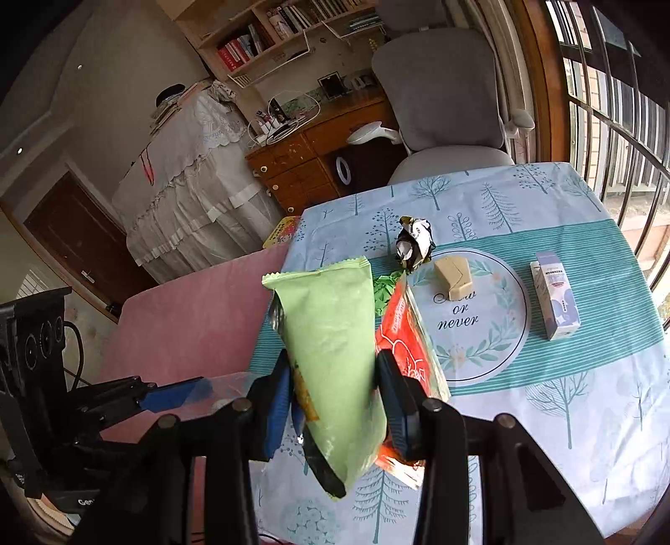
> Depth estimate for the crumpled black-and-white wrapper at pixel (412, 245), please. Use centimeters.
32.6cm
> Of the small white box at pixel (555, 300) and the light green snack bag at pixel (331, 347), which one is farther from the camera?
the small white box
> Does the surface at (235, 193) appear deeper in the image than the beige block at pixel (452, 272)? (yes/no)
yes
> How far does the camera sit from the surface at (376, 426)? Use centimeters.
10.8cm
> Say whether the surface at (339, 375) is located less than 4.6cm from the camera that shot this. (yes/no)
no
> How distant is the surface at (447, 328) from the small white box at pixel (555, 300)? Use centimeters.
14.4cm
